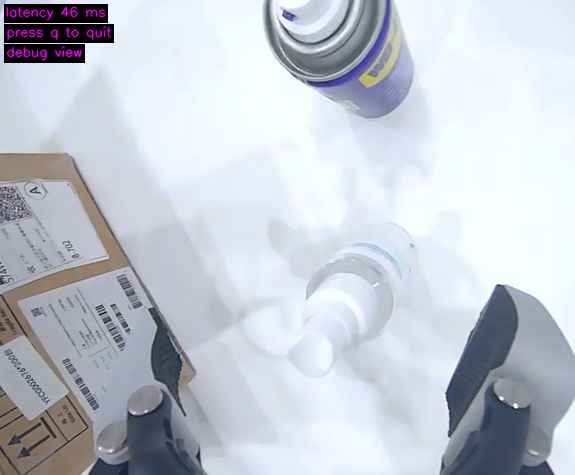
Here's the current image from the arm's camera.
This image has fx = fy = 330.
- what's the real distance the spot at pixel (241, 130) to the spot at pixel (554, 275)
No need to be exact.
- The straight-line distance between the spot at pixel (241, 130) and the spot at pixel (554, 275) is 0.23 m.
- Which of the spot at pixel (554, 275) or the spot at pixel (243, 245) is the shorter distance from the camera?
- Of the two, the spot at pixel (554, 275) and the spot at pixel (243, 245), the one nearest the camera is the spot at pixel (554, 275).
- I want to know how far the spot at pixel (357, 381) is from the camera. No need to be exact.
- The range from the camera to the spot at pixel (357, 381) is 0.25 m.
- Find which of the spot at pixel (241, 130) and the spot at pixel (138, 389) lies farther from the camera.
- Of the two, the spot at pixel (241, 130) and the spot at pixel (138, 389), the farther is the spot at pixel (241, 130).
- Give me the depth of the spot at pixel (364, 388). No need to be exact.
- The range from the camera to the spot at pixel (364, 388) is 0.25 m.
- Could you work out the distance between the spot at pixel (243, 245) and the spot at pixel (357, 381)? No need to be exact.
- The actual distance between the spot at pixel (243, 245) and the spot at pixel (357, 381) is close to 0.14 m.
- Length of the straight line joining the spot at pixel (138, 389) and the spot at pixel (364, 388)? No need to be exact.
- The distance from the spot at pixel (138, 389) to the spot at pixel (364, 388) is 0.21 m.
